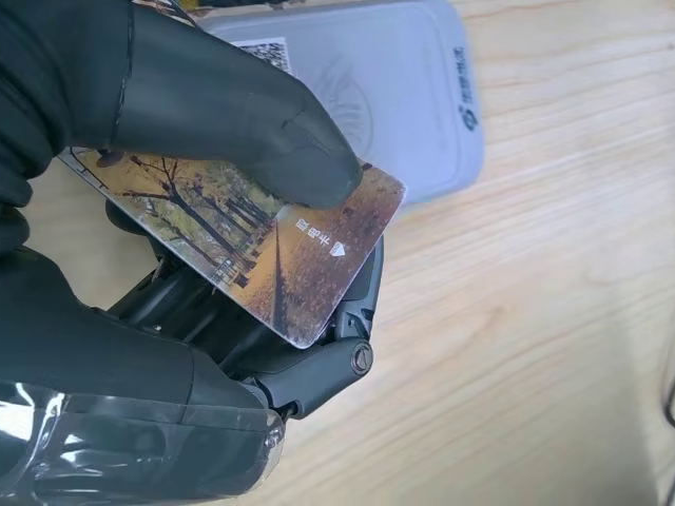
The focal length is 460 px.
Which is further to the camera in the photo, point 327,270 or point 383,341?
point 383,341

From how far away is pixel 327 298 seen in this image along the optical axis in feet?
0.41

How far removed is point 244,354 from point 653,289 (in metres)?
0.34

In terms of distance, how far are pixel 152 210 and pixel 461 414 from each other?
0.744 feet

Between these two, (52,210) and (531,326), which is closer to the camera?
(52,210)

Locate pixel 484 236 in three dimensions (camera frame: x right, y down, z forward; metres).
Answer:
(0.085, -0.009, 0.263)

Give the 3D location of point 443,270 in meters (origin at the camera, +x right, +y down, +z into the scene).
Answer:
(0.059, 0.010, 0.253)

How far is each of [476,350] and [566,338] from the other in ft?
0.26

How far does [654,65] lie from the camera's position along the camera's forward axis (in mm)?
309

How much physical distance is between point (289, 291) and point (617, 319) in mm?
298

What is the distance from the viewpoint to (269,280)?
119mm

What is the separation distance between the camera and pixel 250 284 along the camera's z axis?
0.383 feet

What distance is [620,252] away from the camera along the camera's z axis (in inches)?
12.47

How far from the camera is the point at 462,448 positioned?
0.892 ft

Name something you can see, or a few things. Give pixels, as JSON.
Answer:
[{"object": "reader", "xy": [366, 85]}, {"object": "card", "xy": [262, 237]}]

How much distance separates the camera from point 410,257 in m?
0.24

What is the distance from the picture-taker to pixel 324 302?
0.12 m
